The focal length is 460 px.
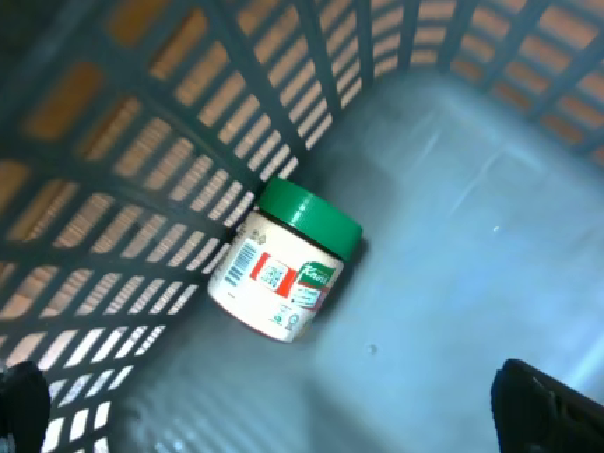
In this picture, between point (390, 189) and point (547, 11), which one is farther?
point (390, 189)

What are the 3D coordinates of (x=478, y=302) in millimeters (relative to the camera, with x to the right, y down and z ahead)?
(114, 49, 301)

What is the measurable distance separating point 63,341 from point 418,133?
0.827ft

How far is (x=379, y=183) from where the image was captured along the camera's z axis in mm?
318

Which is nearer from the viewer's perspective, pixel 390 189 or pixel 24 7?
pixel 24 7

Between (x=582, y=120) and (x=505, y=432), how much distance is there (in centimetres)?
22.9

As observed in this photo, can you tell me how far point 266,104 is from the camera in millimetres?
226

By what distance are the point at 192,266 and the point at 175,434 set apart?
0.130 metres

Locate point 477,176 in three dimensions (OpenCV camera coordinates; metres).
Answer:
(0.116, -0.033, 0.309)

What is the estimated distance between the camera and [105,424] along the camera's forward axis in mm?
309

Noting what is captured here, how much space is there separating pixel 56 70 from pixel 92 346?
0.170 meters

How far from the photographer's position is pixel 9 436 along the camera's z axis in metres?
0.079

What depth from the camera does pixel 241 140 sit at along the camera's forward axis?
23.0cm

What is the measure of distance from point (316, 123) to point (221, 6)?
5.67 inches

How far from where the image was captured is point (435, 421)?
29.7 centimetres

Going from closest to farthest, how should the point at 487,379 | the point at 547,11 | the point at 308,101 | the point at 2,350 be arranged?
1. the point at 2,350
2. the point at 547,11
3. the point at 308,101
4. the point at 487,379

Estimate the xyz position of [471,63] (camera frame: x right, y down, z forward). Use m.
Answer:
(0.102, -0.099, 0.280)

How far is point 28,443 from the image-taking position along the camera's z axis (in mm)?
86

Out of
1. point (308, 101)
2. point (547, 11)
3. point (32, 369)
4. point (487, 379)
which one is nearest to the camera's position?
point (32, 369)

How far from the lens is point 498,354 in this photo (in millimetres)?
296

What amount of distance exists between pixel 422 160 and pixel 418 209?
0.034 m

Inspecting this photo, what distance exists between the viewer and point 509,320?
0.297 m

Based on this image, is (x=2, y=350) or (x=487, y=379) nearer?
(x=2, y=350)
